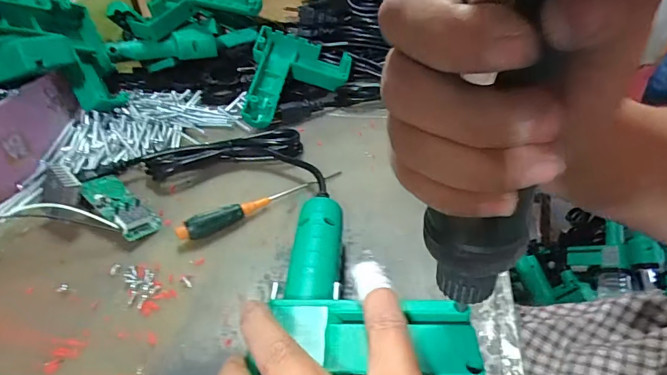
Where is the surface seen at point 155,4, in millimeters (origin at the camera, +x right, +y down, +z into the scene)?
(-247, -254, 607)

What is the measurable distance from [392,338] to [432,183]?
0.250 ft

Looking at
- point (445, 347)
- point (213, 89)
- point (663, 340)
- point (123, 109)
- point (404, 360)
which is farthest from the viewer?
point (213, 89)

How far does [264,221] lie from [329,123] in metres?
0.17

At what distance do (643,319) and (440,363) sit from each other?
0.30 meters

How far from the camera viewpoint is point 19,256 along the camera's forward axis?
0.35 metres

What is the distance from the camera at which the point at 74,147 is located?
45.6 centimetres

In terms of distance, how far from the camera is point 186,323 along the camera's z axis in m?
0.28

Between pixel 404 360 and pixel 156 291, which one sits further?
pixel 156 291

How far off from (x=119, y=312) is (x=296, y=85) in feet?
1.09

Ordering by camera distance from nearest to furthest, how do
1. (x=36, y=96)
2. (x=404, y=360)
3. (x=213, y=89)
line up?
(x=404, y=360) < (x=36, y=96) < (x=213, y=89)

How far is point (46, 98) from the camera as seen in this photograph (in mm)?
445

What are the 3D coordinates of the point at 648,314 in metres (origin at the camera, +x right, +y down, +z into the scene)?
(0.281, 0.113, 0.380)

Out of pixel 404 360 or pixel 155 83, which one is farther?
pixel 155 83

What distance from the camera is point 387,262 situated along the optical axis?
0.31m

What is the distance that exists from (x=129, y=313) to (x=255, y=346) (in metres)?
0.15

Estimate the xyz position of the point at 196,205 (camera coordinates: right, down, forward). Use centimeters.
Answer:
(-12.4, 1.6, 39.6)

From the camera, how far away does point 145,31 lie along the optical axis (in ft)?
1.88

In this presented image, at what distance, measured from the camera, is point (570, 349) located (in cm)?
39.1

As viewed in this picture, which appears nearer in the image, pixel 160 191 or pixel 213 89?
pixel 160 191

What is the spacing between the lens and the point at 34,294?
317 millimetres

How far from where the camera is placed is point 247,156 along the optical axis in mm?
433

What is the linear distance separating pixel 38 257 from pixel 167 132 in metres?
0.19
